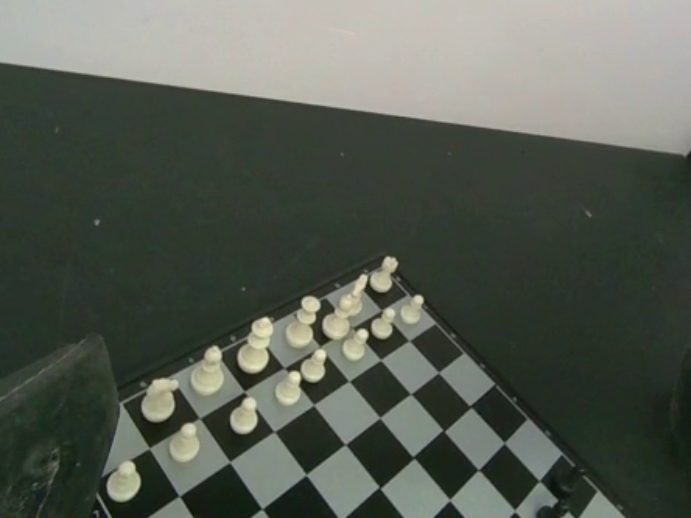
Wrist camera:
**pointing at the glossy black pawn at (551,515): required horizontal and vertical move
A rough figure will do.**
10 centimeters to the right; 28 centimeters down.

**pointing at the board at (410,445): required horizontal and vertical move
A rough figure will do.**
1 centimeter to the right; 25 centimeters down.

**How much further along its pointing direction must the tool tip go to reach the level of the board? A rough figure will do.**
20 centimeters.

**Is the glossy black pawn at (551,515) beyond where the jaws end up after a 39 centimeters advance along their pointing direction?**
No.

